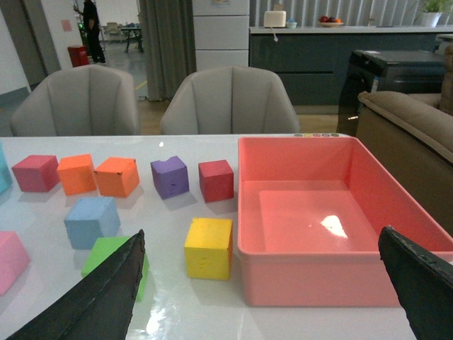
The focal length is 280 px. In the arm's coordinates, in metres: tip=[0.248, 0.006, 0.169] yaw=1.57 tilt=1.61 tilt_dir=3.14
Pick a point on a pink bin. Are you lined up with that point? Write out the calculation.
Pink bin: pixel (311, 284)
Spot straight below the gripper: below the image
Offset right in the image ≈ 0.085 m
Offset up in the image ≈ 0.156 m
Image right, in the arm's axes = (cos(yaw), sin(yaw)) = (cos(1.57), sin(1.57)) = (0.001, 1.000)
Image up, in the arm's axes = (-sin(yaw), cos(yaw)) = (-1.000, 0.001)
Move = offset right · image right + offset up · image up = 0.085 · (0.001, 1.000) + 0.156 · (-1.000, 0.001) = (-0.156, 0.085) m
Goal = tip + move = (0.248, 0.006) + (-0.156, 0.085) = (0.092, 0.091) m
Distance to move = √((-0.156)² + 0.085²) = 0.178 m
Lined up (within 0.02 m)? 0.178 ≥ 0.02, so no
